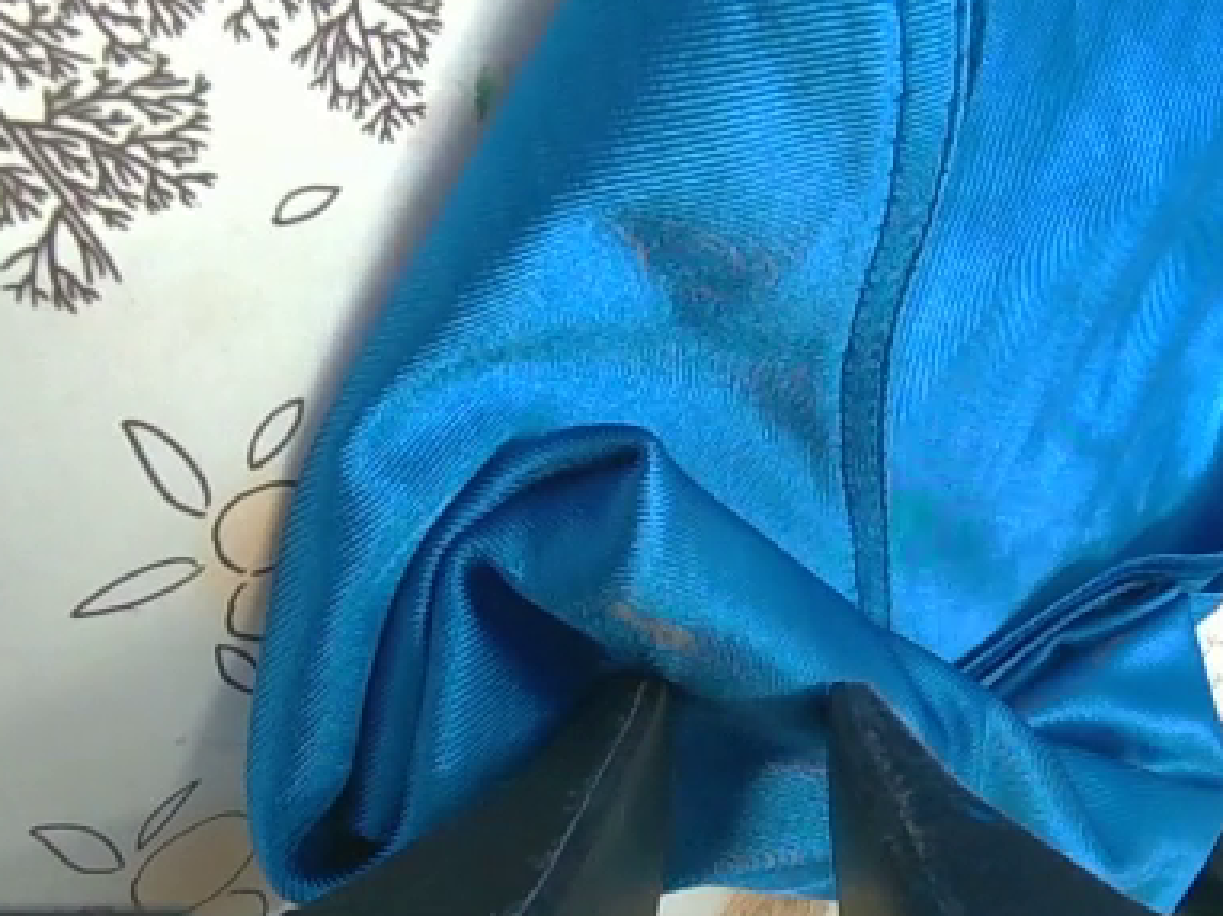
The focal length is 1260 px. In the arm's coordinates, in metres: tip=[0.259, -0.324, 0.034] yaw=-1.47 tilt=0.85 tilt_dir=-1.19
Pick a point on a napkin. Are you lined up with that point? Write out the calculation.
Napkin: at (1035, 257)
Going straight down, the gripper lands at: (740, 704)
Offset right in the image ≈ 0.075 m
Offset up in the image ≈ 0.028 m
Image right, in the arm's axes = (cos(yaw), sin(yaw)) = (cos(-1.47), sin(-1.47)) = (0.101, -0.995)
Image up, in the arm's axes = (-sin(yaw), cos(yaw)) = (0.995, 0.101)
Move = offset right · image right + offset up · image up = 0.075 · (0.101, -0.995) + 0.028 · (0.995, 0.101) = (0.035, -0.072) m
New position = tip + move = (0.259, -0.324) + (0.035, -0.072) = (0.294, -0.396) m
Distance to move = √(0.035² + (-0.072)²) = 0.080 m
Lined up (within 0.02 m)? 0.080 ≥ 0.02, so no
